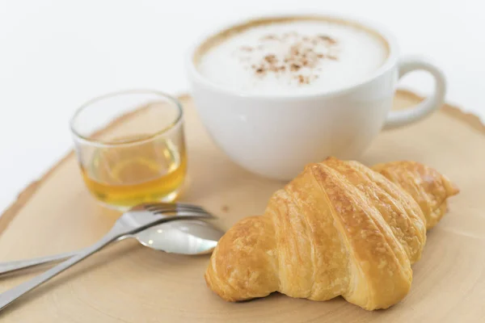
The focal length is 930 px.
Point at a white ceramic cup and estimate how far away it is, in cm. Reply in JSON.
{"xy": [308, 115], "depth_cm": 47.0}
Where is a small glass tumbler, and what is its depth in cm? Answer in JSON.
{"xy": [131, 147], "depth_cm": 48.6}
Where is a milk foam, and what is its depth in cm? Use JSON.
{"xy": [293, 57], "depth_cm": 49.6}
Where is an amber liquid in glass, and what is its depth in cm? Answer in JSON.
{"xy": [136, 172], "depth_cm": 50.2}
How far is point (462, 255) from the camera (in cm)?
44.6
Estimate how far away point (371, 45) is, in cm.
51.1
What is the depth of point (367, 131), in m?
0.493
